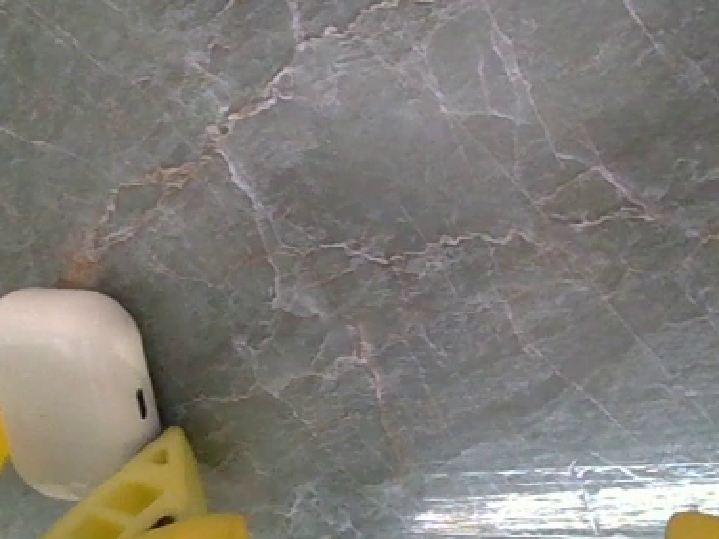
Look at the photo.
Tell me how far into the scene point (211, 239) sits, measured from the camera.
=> ~0.187 m
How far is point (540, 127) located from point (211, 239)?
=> ~0.086 m
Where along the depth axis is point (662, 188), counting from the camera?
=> ~0.135 m
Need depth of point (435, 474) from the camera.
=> ~0.180 m
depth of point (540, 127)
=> ~0.143 m
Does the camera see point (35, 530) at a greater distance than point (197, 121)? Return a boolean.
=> true
